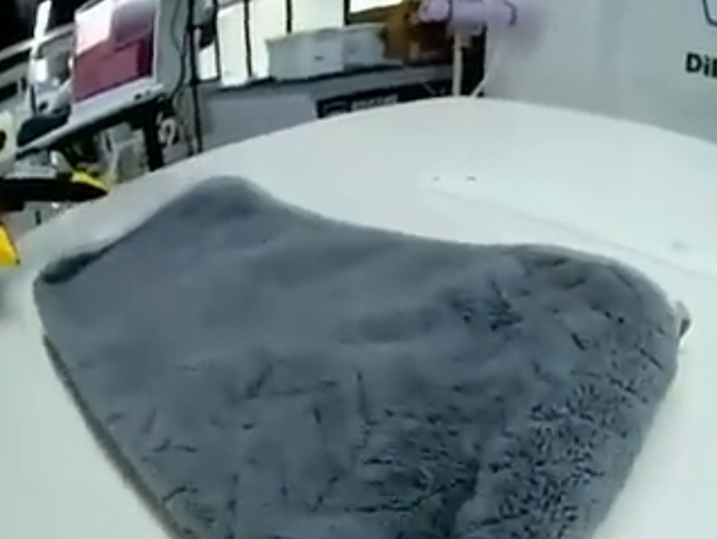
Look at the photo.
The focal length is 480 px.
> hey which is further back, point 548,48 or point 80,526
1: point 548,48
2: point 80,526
1
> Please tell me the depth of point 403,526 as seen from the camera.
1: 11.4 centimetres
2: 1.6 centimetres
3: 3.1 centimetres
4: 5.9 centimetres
1
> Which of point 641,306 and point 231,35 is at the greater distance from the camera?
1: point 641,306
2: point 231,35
2
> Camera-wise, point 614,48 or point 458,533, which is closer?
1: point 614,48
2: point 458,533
2
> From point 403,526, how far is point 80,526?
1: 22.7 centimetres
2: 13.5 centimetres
2
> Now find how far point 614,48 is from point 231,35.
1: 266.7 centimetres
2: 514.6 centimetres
2
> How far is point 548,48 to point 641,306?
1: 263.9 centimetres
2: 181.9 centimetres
1
